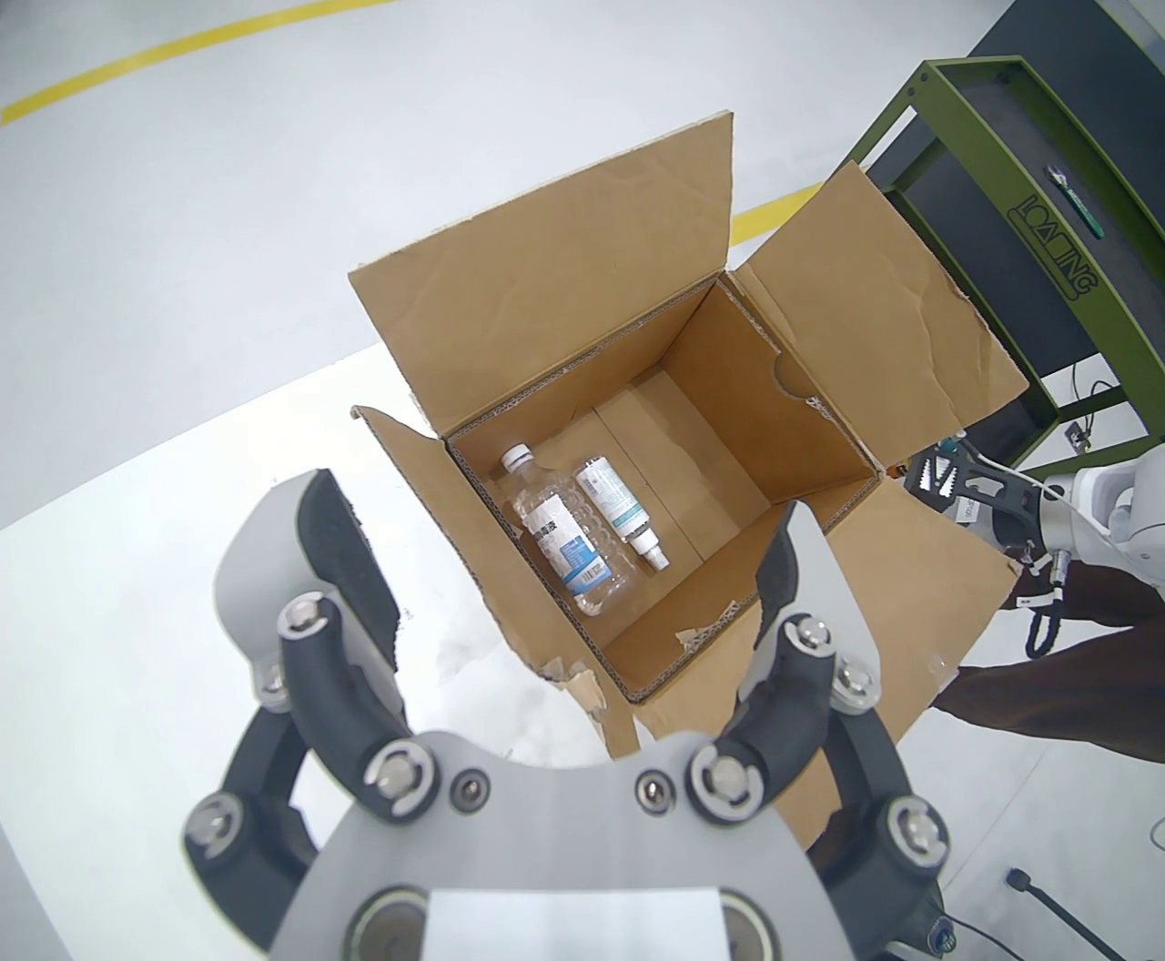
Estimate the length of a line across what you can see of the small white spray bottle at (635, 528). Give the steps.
True size ~ 14.0 cm
Endpoints: (586, 462), (665, 568)
Apparent size = sqrt((665 - 586)**2 + (568 - 462)**2) = 132 px
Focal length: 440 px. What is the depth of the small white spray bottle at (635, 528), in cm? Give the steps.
Depth = focal length * true size / apparent size = 440 * 14.0 / 132 = 46.7 cm
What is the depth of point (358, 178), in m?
1.227
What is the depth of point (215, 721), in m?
0.375
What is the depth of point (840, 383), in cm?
37.5
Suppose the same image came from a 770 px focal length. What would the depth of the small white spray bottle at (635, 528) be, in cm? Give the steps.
Depth = focal length * true size / apparent size = 770 * 14.0 / 132 = 81.7 cm
